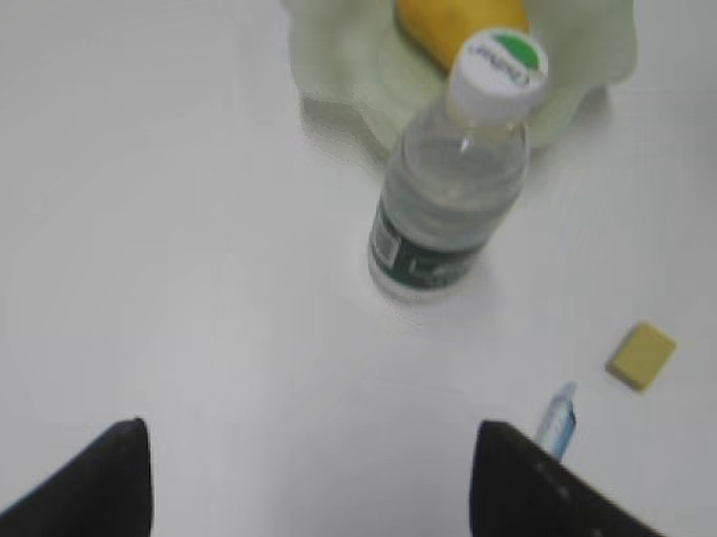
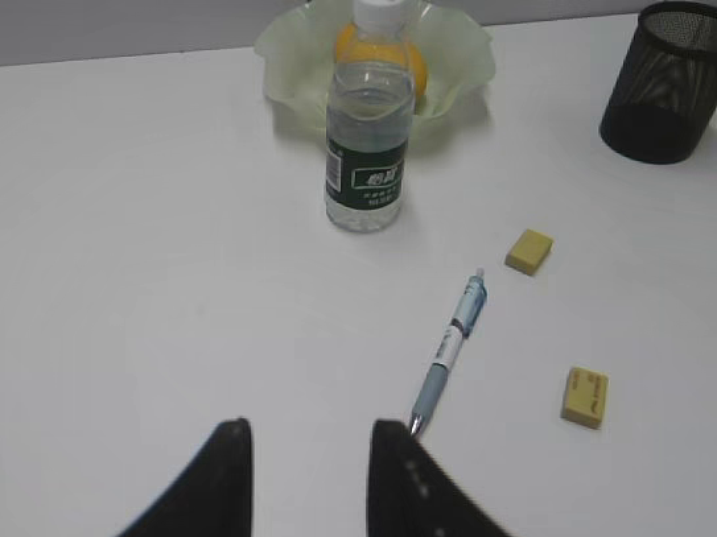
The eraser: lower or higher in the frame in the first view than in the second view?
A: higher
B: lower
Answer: B
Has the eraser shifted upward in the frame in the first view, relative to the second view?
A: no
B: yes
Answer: A
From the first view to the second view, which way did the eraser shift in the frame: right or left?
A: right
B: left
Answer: B
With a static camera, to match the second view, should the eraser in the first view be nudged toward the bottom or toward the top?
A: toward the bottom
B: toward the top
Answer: B
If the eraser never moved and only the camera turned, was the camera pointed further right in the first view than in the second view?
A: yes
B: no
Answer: B
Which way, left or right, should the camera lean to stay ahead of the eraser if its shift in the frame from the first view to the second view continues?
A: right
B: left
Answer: B
